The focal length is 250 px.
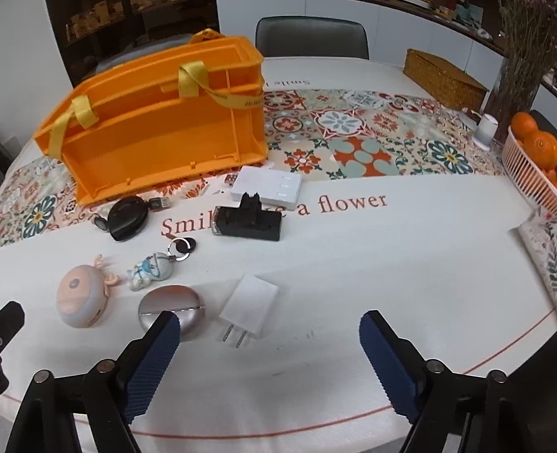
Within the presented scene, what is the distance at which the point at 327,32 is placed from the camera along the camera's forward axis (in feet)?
2.131

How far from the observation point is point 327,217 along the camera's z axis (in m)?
0.282

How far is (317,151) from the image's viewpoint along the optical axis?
1.162ft

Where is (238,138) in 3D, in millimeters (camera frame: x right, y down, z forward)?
(-48, -110, 299)

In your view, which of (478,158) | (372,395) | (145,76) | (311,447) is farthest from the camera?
(478,158)

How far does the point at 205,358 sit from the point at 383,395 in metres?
0.159

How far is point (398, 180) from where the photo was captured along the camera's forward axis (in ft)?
1.059

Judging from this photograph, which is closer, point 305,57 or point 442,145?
point 442,145

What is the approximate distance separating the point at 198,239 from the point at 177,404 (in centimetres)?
16.9

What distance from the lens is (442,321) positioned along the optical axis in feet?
0.678

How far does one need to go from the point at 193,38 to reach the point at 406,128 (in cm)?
39.9

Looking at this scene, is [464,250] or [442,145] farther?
[442,145]

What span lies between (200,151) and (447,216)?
1.094ft

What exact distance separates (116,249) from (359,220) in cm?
28.6

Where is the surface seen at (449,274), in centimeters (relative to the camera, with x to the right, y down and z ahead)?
(19.4, 5.1, 23.7)

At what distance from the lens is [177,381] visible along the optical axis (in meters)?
0.177

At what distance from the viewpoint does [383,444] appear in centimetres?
14.1

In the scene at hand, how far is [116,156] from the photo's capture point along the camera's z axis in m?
0.266

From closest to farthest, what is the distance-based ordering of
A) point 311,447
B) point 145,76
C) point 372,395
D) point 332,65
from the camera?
point 311,447
point 372,395
point 145,76
point 332,65

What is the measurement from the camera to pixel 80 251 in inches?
10.04

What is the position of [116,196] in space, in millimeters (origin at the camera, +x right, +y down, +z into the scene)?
(-231, -47, 309)

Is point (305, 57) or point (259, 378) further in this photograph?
point (305, 57)

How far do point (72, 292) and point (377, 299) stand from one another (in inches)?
12.04
